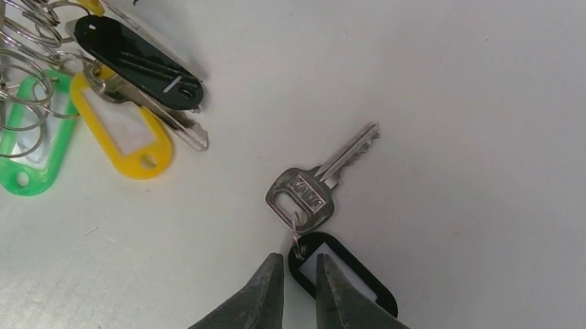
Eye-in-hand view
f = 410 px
Query: Which way, right or left, would I slide the gripper in a photo edit to move it away from the yellow tag at (124, 126)?
A. right B. left
Result: A.
Query: Assuming the lens faces south, is the yellow tag at (124, 126) east or west of the silver key at (307, 185)?
A. west B. east
Result: B.
Query: If the silver key at (307, 185) slides right in the image, does the sideways gap between it and the green tag at (24, 173) get smaller?
A. yes B. no
Result: B.
